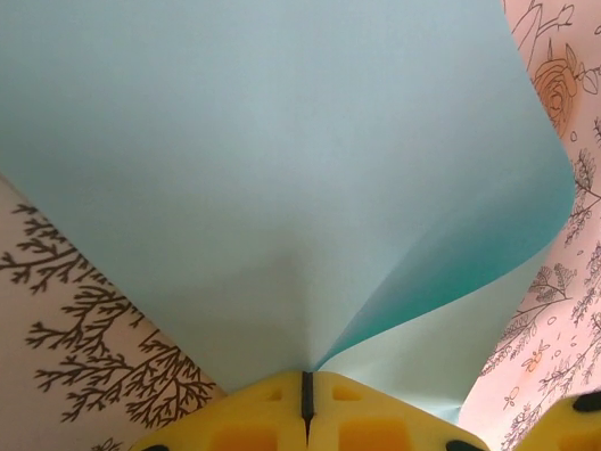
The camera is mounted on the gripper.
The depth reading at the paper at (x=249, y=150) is 7.2 cm.
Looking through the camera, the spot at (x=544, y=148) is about 12.6 cm away.
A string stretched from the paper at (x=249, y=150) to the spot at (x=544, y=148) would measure 9.5 cm.
